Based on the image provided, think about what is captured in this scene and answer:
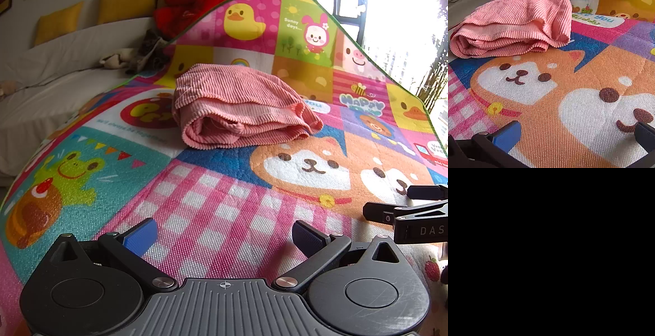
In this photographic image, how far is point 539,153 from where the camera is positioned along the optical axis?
0.14m

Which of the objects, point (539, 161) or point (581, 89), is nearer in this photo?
point (539, 161)

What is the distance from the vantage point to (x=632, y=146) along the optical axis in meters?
0.13

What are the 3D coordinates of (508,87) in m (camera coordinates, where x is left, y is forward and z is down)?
(0.052, 0.207, 0.005)

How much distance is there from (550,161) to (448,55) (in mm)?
283

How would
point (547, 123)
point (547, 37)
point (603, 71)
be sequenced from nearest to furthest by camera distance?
point (547, 123) < point (603, 71) < point (547, 37)

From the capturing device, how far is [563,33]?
0.25 meters

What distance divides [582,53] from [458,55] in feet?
0.70

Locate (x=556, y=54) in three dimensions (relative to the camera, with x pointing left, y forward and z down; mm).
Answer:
(-7, 251, -43)

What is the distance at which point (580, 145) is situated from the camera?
0.468ft

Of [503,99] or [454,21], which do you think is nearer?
[503,99]

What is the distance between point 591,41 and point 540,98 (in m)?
0.14

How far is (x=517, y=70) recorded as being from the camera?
0.757 ft

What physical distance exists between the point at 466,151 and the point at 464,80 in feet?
0.56

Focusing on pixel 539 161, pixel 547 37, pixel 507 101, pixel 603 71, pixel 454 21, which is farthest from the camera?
pixel 454 21

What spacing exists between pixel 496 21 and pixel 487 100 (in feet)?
0.44

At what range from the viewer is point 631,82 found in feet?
0.63

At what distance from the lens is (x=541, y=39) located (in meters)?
0.25

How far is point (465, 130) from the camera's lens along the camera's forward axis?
0.538 feet

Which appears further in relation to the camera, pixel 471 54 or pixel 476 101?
pixel 471 54

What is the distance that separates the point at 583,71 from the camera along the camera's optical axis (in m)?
0.21

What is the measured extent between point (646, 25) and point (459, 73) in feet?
1.18

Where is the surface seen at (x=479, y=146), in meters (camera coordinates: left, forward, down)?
(0.036, 0.076, 0.030)
